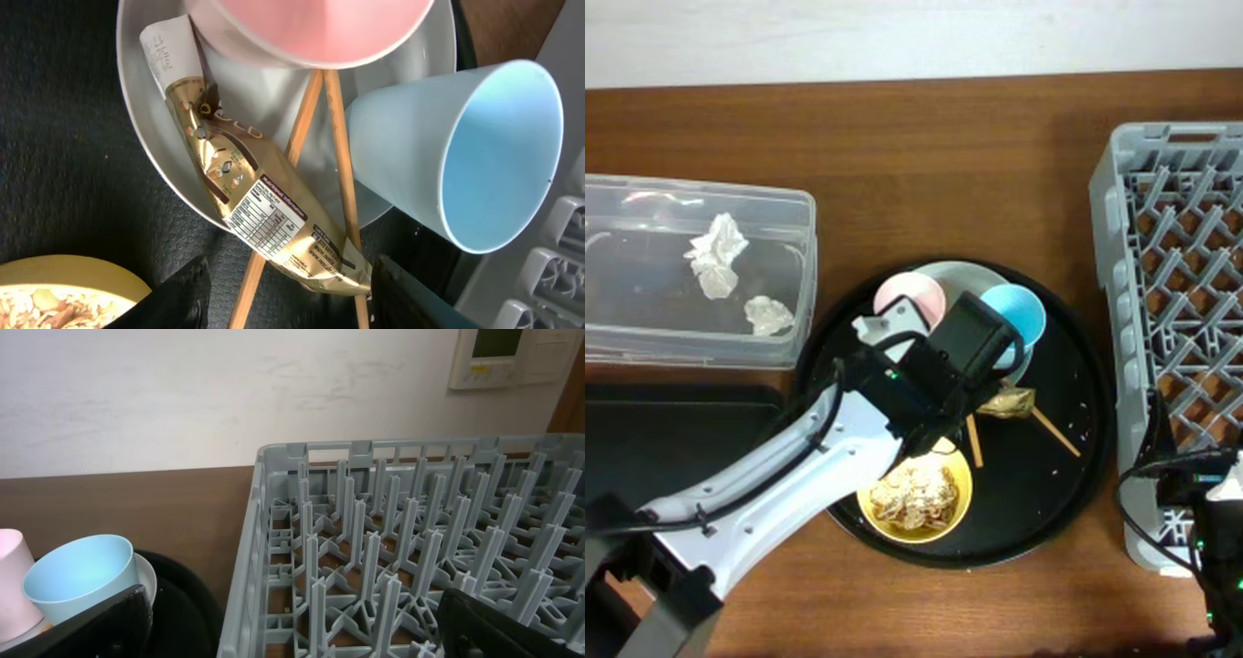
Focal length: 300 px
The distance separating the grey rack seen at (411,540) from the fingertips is 267 mm.
